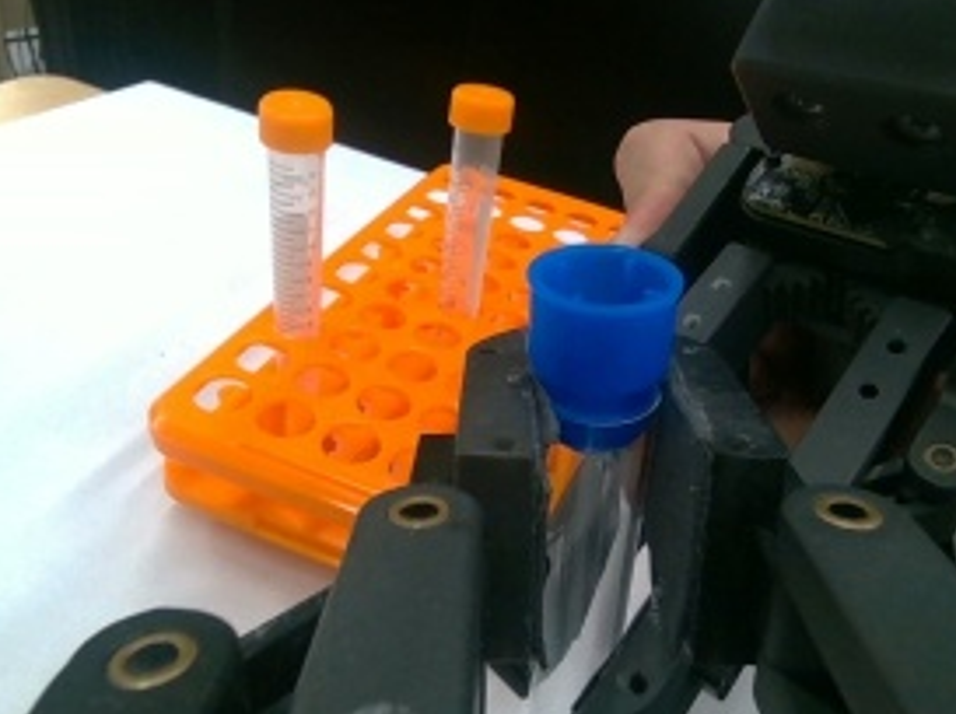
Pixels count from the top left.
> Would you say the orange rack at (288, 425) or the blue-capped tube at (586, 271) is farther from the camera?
orange rack
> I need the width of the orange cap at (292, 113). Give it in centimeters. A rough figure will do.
2
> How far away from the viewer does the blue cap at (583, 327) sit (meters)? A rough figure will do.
0.09
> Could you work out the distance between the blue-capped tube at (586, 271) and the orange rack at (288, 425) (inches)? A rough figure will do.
7
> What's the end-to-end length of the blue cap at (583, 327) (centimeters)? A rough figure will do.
3
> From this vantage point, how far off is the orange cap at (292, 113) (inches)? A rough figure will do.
8
